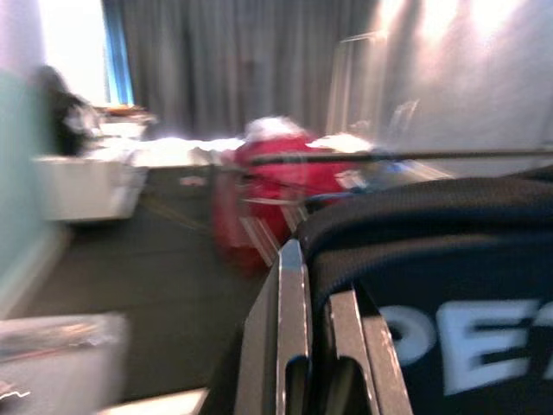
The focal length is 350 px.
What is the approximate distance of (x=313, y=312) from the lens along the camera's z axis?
7.6 centimetres

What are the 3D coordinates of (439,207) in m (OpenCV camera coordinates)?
(0.046, 0.000, 0.099)

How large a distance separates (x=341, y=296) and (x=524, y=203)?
6.8cm

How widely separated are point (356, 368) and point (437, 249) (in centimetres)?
4.7

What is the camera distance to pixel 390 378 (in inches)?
2.40

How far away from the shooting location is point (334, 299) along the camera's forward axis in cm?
7.5

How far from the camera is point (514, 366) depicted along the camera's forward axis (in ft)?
0.386

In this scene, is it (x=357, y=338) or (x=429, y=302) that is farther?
(x=429, y=302)

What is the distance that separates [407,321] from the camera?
0.103 m

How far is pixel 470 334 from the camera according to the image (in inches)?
4.32

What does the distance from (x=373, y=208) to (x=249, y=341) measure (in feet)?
0.170

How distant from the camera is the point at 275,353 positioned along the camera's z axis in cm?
6.5

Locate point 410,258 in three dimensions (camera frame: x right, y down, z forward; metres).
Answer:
(0.035, 0.013, 0.093)

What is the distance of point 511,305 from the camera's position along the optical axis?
0.362 ft

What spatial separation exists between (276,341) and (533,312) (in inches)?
3.83

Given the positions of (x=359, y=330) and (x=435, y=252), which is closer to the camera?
(x=359, y=330)

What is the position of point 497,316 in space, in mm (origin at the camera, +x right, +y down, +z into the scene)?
(69, 34, 110)

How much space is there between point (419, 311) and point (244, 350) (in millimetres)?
59

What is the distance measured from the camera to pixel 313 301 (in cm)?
7.7

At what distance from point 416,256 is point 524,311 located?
0.164 ft

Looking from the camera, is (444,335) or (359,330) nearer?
(359,330)
